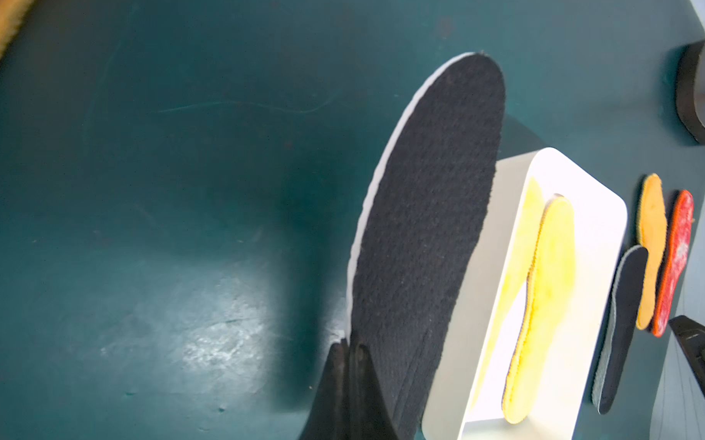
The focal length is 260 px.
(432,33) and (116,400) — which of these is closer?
(116,400)

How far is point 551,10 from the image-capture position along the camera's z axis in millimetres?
243

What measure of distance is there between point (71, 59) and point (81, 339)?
0.122 m

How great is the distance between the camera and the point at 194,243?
14.1 centimetres

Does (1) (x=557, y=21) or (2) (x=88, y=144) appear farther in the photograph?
(1) (x=557, y=21)

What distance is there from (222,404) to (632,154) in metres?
0.529

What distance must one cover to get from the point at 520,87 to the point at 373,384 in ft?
0.895

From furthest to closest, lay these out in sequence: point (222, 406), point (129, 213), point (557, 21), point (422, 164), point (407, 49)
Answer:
point (557, 21) > point (407, 49) > point (222, 406) > point (129, 213) > point (422, 164)

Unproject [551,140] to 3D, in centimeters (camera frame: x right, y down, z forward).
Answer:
(20.6, -7.8, 26.7)

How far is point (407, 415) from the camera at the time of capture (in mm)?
129

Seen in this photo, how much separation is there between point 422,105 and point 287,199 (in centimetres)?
9.8

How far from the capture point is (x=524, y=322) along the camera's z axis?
275 millimetres

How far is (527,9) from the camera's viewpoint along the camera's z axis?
0.229 meters

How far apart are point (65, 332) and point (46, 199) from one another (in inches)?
2.35

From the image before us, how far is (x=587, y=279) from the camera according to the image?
28.3 cm

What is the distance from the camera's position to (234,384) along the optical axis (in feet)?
0.525

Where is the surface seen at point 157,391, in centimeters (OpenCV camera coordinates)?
(-10.7, 8.8, 14.3)

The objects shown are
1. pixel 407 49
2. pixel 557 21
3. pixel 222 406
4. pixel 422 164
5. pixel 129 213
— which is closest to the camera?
pixel 422 164

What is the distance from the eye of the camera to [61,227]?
0.118 m

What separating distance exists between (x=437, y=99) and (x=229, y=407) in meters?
0.195

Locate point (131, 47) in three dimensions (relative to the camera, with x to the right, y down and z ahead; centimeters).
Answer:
(-10.4, -7.7, 12.0)

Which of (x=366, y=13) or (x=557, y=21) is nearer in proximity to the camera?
(x=366, y=13)

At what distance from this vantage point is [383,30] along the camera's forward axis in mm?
173
